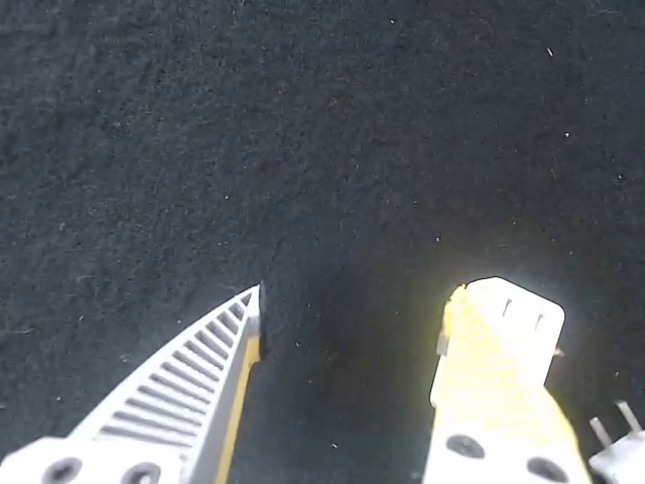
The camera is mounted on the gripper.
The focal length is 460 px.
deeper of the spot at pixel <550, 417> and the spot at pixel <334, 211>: spot at pixel <334, 211>
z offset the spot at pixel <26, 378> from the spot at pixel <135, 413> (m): 0.065
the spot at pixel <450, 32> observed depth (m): 0.203
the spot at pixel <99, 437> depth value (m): 0.076
